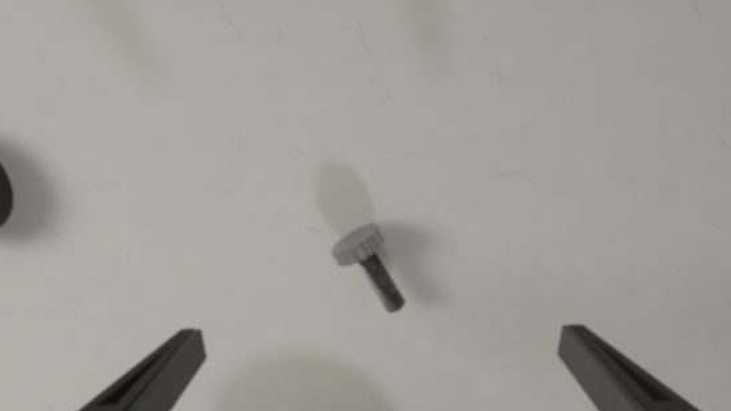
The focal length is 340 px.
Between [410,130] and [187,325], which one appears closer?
[410,130]

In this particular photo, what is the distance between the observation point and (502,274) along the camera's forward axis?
0.16m

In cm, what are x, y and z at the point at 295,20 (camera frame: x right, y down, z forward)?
(-2.7, -7.3, 13.9)

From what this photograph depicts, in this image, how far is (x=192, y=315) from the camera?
0.17 m

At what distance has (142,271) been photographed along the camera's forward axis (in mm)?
169

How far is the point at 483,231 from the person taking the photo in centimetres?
15.8

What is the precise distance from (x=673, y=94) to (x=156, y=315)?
0.847ft

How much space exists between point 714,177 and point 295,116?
187mm

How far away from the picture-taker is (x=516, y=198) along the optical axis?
0.15 metres

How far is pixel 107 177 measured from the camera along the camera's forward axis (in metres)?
0.16

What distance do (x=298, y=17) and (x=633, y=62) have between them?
13.7 cm

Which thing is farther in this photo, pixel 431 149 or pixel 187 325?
pixel 187 325

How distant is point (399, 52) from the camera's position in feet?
0.46

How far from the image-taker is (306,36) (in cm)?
14.0

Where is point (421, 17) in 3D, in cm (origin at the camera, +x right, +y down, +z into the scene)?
(2.2, -7.4, 13.7)

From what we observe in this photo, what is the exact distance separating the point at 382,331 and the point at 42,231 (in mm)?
170
